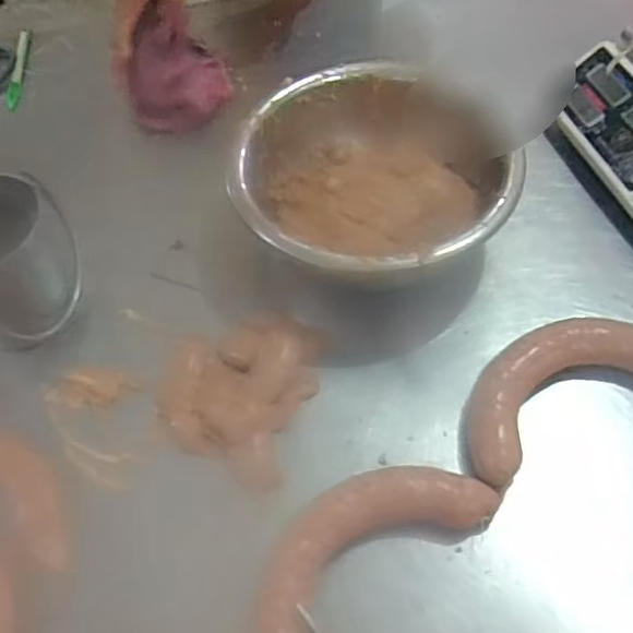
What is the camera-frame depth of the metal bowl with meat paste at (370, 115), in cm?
70.1
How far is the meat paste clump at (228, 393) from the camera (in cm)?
63.3
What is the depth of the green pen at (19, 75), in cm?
94.8
